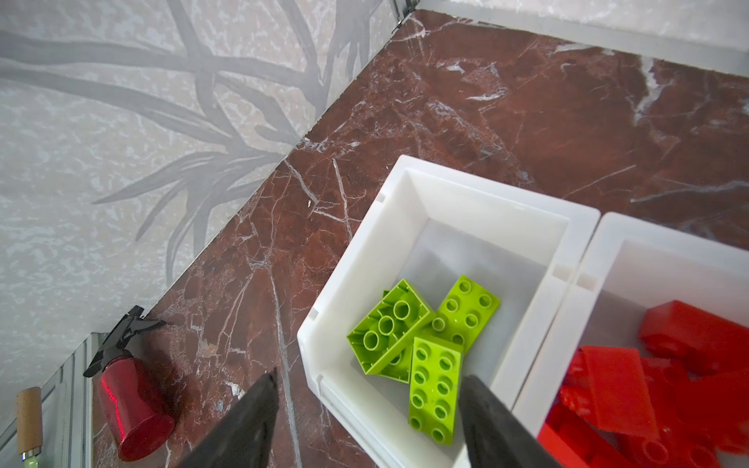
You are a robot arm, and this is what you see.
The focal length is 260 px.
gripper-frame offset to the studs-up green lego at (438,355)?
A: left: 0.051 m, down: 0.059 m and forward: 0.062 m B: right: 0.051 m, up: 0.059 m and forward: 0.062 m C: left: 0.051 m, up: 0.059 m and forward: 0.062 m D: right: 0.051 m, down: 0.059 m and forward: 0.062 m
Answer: D: right: 0.051 m, down: 0.059 m and forward: 0.062 m
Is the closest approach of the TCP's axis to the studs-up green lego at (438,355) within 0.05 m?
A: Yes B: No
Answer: B: No
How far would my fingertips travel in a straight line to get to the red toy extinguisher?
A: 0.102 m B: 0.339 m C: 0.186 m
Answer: B: 0.339 m
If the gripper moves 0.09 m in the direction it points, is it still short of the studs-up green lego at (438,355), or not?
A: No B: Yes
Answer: A: No
